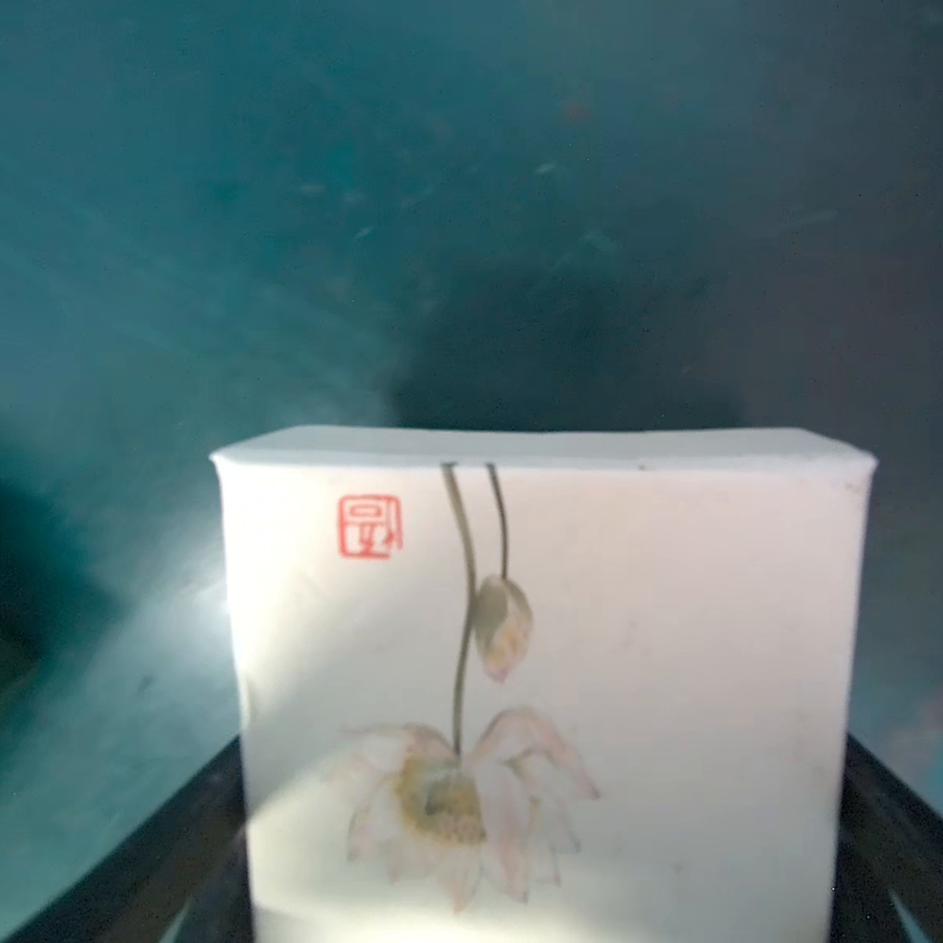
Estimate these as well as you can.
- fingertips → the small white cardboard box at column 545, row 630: 1.6 in.
